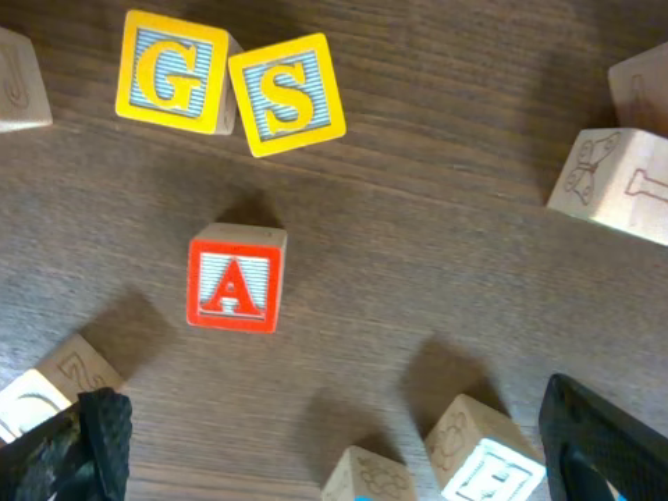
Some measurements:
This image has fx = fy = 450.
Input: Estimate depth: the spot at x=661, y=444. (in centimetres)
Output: 6.7 centimetres
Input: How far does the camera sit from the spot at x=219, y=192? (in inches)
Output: 6.8 inches
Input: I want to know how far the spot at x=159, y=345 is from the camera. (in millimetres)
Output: 186 millimetres
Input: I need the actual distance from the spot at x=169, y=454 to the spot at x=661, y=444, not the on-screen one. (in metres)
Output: 0.190 metres
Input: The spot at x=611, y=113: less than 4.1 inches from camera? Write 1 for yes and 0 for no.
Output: 0
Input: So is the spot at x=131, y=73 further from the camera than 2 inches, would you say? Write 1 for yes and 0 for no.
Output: 1
